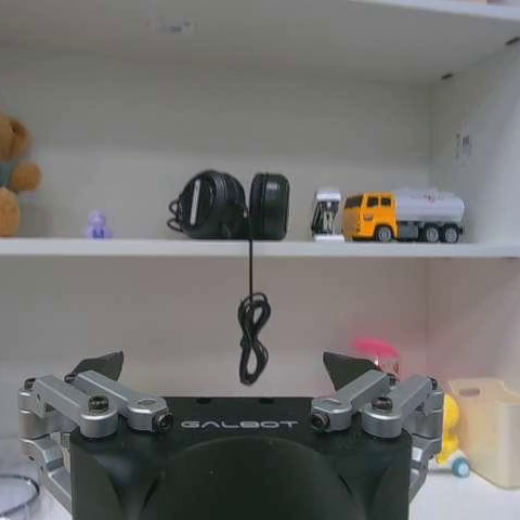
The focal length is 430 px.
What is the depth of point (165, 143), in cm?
75.0
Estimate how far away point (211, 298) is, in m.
0.774
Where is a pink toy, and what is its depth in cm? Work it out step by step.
Location: (376, 349)
Edge pixels: (358, 339), (399, 365)
Apparent size = √((399 − 358)² + (365 − 339)²) = 49 px
Actual size ≈ 8.5 cm
Distance from the camera = focal length × actual size / apparent size = 430 × 8.5 / 49 = 74.6 cm
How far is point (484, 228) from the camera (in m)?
0.724
